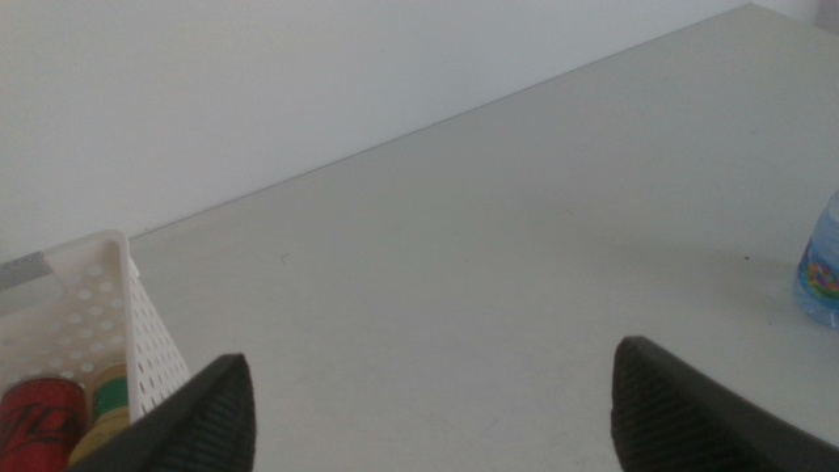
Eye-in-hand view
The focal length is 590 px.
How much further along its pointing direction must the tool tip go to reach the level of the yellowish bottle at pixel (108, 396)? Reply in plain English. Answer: Close to 10 inches.
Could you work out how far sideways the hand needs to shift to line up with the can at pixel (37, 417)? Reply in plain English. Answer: From here, 10 inches to the left.
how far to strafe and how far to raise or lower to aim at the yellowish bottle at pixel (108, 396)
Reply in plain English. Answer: Shift it 9 inches to the left and 7 inches down.
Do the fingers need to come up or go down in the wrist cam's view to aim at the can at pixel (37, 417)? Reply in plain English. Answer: Down, in the image.
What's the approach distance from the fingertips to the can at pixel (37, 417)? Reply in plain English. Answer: 9 inches from the fingertips.
